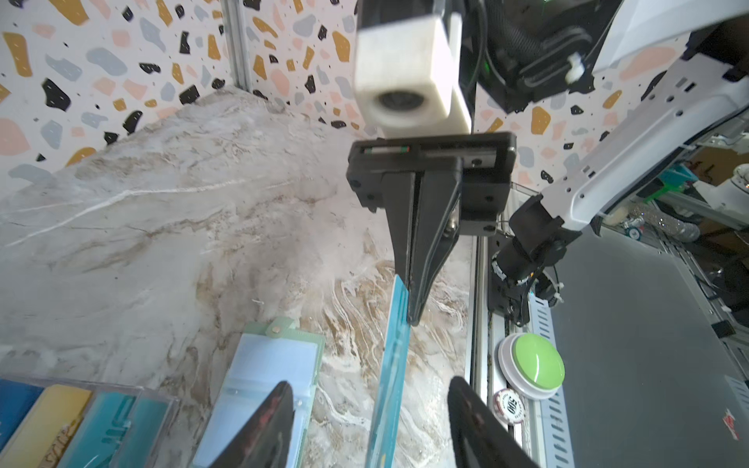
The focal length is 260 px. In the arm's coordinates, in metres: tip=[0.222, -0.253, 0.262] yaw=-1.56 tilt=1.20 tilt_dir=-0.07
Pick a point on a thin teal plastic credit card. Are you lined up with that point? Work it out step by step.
Thin teal plastic credit card: pixel (399, 330)
Going straight down, the gripper lands at: (321, 465)
Gap right in the image ≈ 0.022 m
Gap up in the image ≈ 0.038 m
Image right, in the arm's axes = (cos(yaw), sin(yaw)) = (cos(-1.56), sin(-1.56)) = (0.011, -1.000)
Image up, in the arm's axes = (-sin(yaw), cos(yaw)) = (1.000, 0.011)
Move = gap right × image right + gap up × image up = 0.022 × (0.011, -1.000) + 0.038 × (1.000, 0.011) = (0.038, -0.022) m
New position = tip + move = (0.222, -0.253) + (0.038, -0.022) = (0.260, -0.275) m
Length of the move = √(0.038² + (-0.022)²) = 0.044 m
Lined up (within 0.02 m)? 0.044 ≥ 0.02, so no
